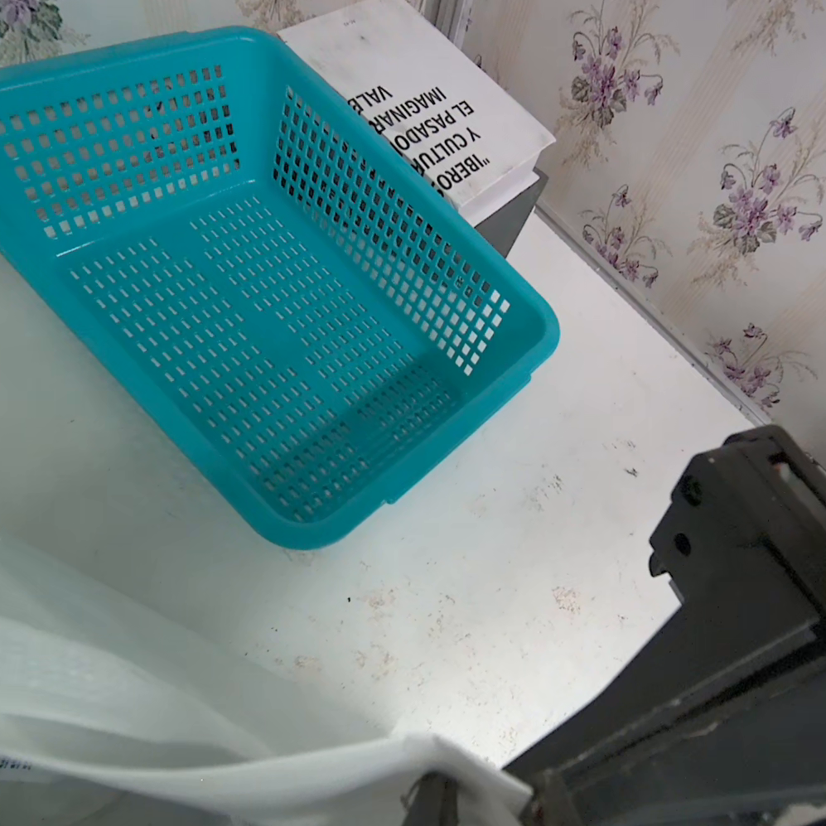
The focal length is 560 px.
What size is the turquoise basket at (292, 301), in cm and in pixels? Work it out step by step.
True span ≈ 35.7 cm
Opposite edges: (70, 56), (440, 460)
Span in the image = √((440 - 70)² + (460 - 56)²) = 548 px
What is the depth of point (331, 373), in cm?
45.4
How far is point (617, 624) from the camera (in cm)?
45.2
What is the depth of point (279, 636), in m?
0.363
